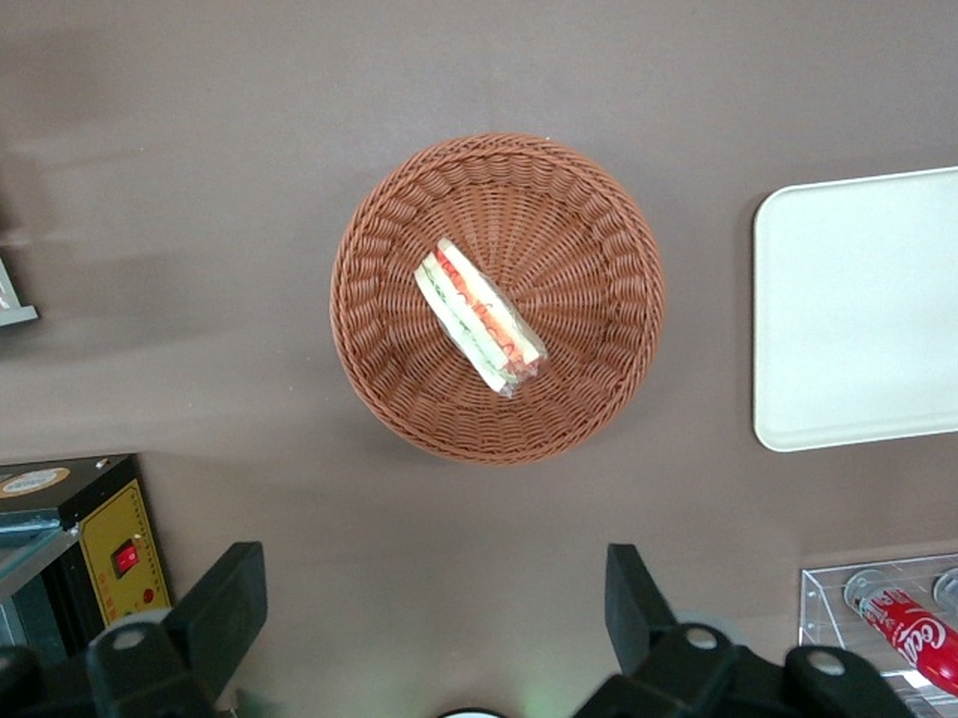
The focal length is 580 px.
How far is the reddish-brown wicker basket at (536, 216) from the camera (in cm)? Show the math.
Real size ≈ 29.0 cm
Opposite edges: (332, 283), (661, 313)
Size in the image = √((661 - 332)² + (313 - 283)²) = 330 px
Depth = focal length × real size / size in the image = 580 × 29.0 / 330 = 51.0 cm
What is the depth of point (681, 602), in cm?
65.2
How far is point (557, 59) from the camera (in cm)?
51.3
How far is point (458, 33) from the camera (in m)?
0.506
